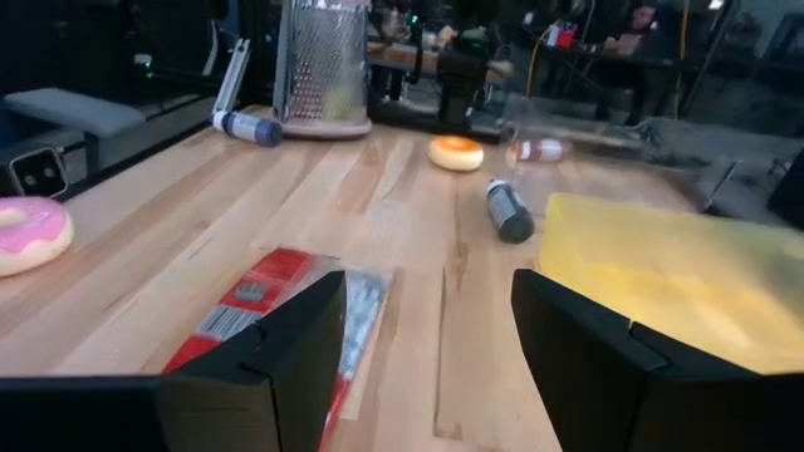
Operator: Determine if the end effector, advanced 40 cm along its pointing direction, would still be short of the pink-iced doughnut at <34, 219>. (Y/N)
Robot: N
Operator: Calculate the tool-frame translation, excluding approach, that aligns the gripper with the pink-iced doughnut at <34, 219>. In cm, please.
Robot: left 28 cm, then down 5 cm
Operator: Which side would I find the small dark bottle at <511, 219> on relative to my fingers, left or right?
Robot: right
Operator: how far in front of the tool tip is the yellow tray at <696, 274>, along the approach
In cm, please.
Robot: 27 cm
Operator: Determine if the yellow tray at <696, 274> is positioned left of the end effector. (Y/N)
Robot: N
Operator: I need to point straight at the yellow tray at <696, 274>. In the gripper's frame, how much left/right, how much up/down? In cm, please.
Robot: right 29 cm, then down 14 cm
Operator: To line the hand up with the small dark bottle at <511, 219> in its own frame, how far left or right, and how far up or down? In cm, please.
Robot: right 10 cm, then down 9 cm
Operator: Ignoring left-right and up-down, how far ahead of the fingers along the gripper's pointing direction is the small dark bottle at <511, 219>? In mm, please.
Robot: 294 mm
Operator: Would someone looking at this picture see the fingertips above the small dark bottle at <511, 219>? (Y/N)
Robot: N
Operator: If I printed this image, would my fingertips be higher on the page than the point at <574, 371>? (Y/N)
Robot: Y
